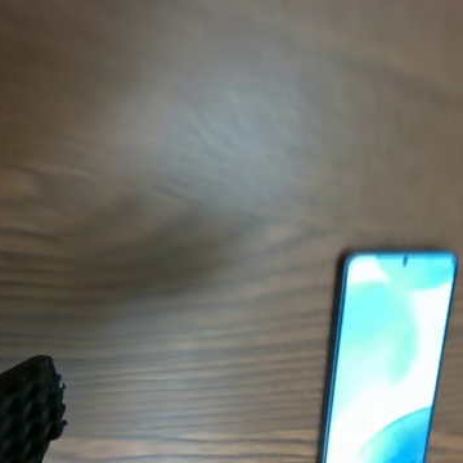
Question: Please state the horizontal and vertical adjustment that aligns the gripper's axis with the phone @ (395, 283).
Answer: 0.076 m right and 0.056 m down

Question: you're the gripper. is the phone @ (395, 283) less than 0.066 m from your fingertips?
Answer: No

